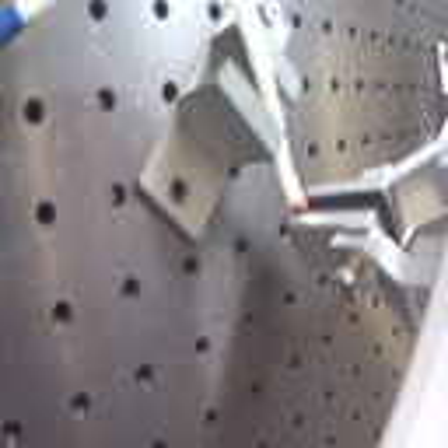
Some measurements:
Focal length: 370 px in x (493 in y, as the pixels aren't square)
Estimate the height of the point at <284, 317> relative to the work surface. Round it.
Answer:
0 cm
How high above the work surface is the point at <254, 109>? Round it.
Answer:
3 cm
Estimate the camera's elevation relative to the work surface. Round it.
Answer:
12 cm
